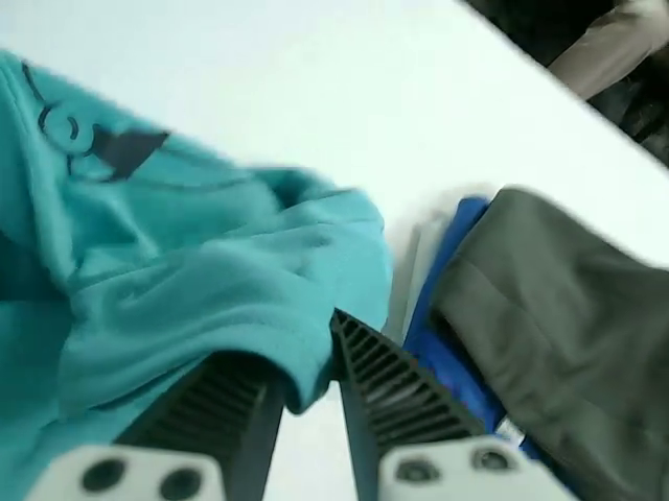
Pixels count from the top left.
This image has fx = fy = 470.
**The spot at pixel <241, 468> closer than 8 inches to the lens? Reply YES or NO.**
YES

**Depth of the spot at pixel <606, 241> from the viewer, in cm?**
30.3 centimeters

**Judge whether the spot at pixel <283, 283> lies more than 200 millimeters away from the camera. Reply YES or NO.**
NO

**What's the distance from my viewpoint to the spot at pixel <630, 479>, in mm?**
215 millimeters

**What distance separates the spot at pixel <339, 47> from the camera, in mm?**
326 millimeters

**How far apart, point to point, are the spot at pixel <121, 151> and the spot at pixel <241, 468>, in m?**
0.176 meters

